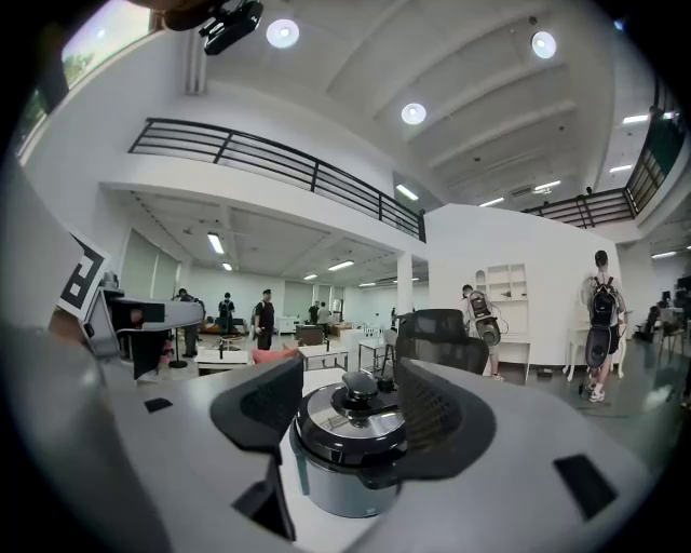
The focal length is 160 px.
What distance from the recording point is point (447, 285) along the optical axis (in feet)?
10.836

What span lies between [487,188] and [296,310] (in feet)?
27.839

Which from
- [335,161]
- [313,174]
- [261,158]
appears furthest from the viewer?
[335,161]

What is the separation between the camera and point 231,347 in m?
2.942

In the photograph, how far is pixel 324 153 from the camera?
2.909m

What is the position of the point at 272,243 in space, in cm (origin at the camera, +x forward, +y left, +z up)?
(356.3, 183.2, 83.6)

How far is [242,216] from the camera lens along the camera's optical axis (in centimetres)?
248.6

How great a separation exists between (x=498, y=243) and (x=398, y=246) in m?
2.027

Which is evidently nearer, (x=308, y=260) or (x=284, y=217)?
(x=284, y=217)

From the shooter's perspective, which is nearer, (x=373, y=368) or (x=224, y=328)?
(x=373, y=368)

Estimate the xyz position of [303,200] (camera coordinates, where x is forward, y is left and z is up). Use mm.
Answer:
(2294, 715, 1202)

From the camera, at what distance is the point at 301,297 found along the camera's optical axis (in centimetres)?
652.3

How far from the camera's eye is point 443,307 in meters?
3.305

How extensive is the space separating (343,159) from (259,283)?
5.142 meters

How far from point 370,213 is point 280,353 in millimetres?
3066

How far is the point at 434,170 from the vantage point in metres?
4.527

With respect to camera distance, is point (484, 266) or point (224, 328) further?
point (224, 328)

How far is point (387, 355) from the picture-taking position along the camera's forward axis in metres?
2.262

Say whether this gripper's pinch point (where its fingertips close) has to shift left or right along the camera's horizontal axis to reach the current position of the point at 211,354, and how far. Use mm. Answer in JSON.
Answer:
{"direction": "left", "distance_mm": 1738}

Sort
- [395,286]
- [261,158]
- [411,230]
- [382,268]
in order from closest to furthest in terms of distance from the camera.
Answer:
1. [261,158]
2. [411,230]
3. [382,268]
4. [395,286]

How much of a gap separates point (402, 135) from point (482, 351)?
548.9cm

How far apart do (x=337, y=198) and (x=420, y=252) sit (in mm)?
2331

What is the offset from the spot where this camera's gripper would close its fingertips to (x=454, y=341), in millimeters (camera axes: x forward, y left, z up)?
(620, -534, -268)

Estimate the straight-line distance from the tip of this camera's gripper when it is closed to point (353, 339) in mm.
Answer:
5100

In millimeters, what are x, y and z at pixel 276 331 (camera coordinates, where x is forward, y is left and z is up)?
(5709, 2792, -1958)

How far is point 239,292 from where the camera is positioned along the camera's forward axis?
210.97 inches

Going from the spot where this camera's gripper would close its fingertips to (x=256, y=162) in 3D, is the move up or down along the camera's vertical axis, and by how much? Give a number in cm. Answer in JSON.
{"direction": "up", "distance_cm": 194.0}
